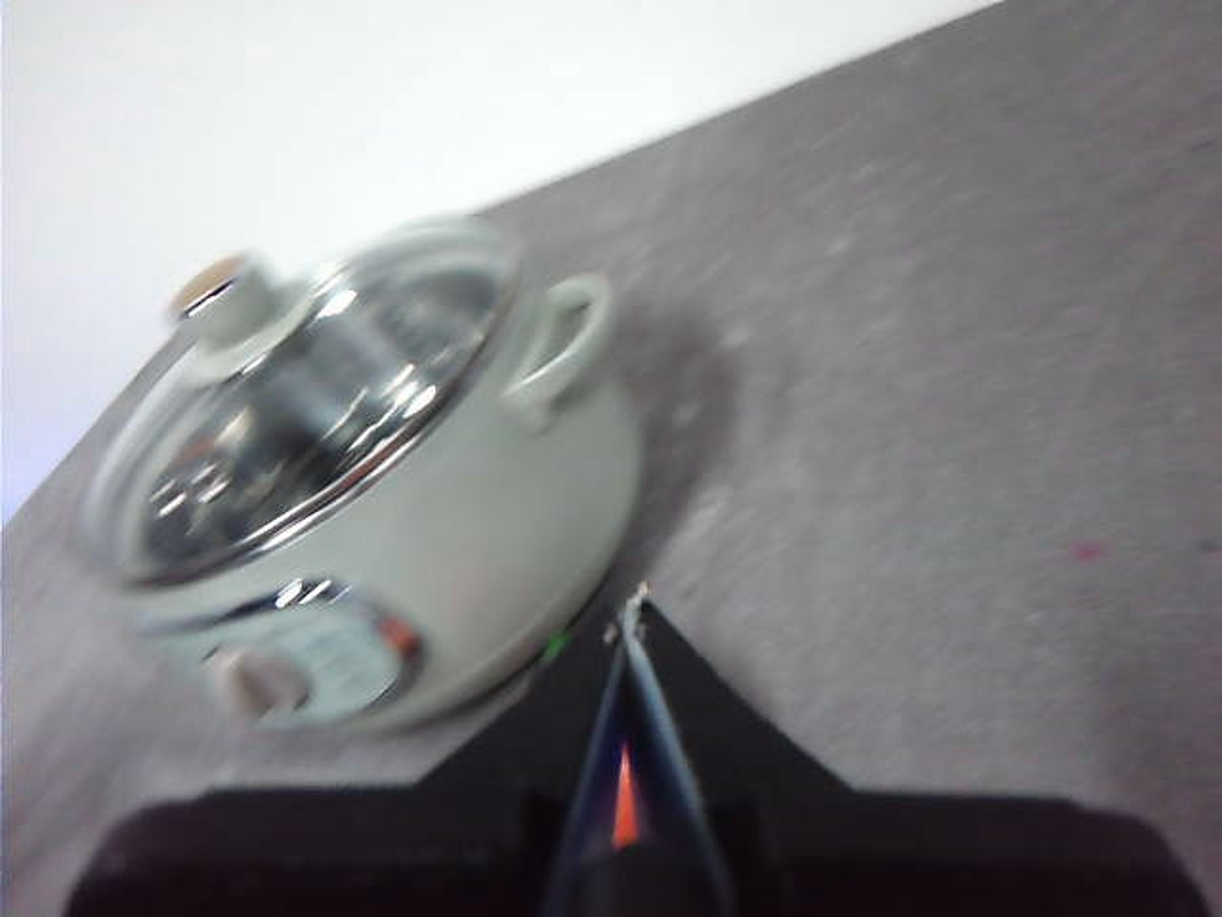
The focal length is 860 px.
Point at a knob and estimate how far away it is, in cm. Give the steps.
Pixel: (256, 682)
Edges: (205, 674), (308, 694)
Apparent size = sqrt((308 - 205)^2 + (694 - 674)^2) = 105 px
Physical size ≈ 4.0 cm
Depth = focal length * physical size / apparent size = 860 * 4.0 / 105 = 32.8 cm
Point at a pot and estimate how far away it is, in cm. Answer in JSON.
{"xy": [367, 495], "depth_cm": 30.9}
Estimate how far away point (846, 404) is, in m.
0.425
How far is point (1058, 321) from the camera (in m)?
0.397
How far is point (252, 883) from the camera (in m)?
0.052
